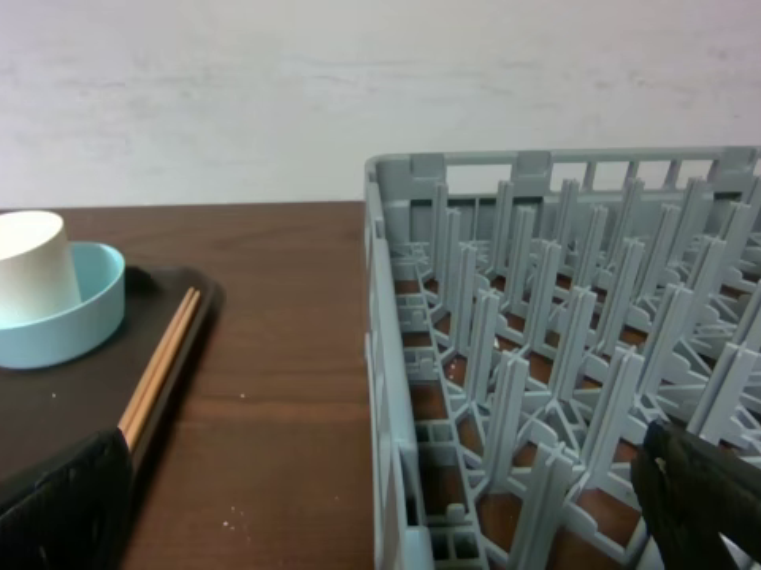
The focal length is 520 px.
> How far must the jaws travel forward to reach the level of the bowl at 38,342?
approximately 0.221 m
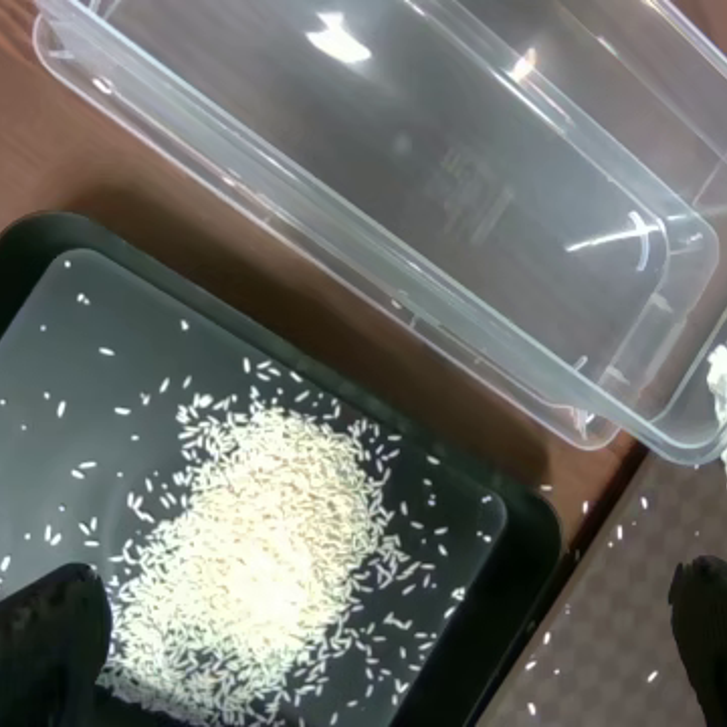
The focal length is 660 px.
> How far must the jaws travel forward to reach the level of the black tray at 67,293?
approximately 0.191 m
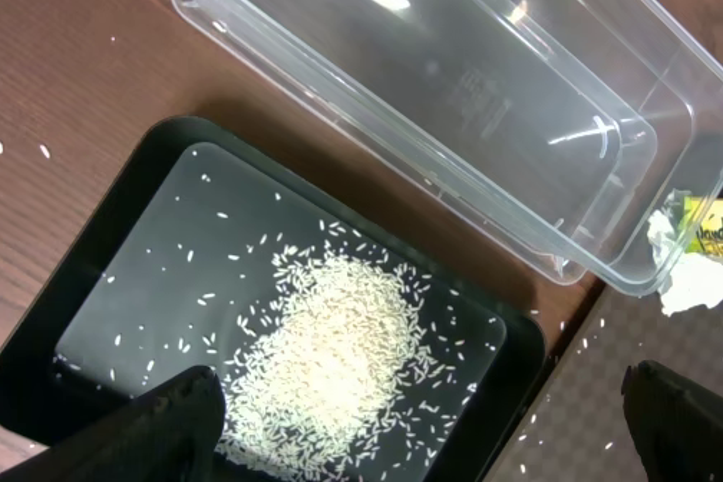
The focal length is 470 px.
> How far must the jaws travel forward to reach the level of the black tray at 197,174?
approximately 0.193 m
